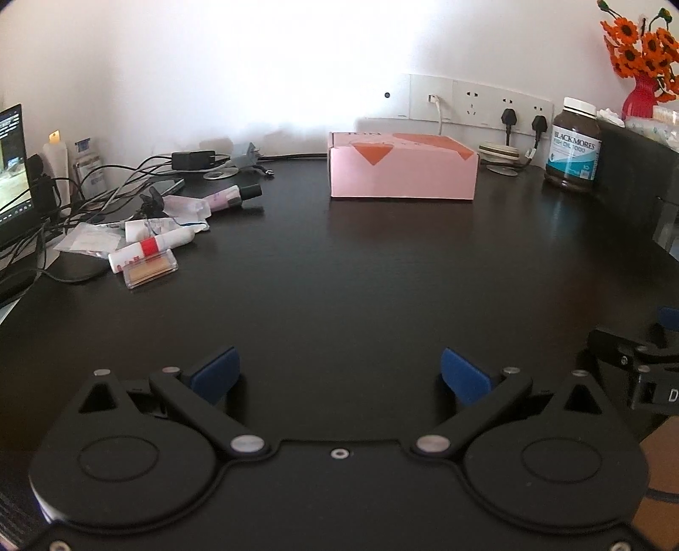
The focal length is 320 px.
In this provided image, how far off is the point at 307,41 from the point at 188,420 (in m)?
0.58

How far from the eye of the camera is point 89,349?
153 millimetres

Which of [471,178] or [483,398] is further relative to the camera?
[471,178]

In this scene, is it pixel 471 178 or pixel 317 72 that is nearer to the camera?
pixel 471 178

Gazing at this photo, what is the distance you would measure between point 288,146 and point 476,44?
1.398 ft

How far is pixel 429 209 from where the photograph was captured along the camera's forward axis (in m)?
0.33

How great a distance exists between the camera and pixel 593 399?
6.5 cm

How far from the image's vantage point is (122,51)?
385mm

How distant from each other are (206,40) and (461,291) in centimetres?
58.4

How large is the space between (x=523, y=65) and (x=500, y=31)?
0.289 feet

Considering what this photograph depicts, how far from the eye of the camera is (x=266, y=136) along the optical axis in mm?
532

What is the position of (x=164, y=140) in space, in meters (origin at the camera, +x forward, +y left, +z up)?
(0.508, 0.344, 0.265)

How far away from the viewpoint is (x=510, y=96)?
50.1 cm

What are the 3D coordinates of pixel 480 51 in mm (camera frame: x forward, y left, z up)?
(455, -271, 438)

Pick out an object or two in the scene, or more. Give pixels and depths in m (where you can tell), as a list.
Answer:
- laptop screen [13,170]
- brown supplement bottle [573,146]: 0.390 m
- red vase [641,99]
- dark desk [340,276]: 0.222 m
- red band [147,250]
- black cap [251,191]: 0.331 m

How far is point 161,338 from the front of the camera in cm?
16.7

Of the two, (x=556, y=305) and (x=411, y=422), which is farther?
(x=556, y=305)

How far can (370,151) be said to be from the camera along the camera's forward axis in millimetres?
320
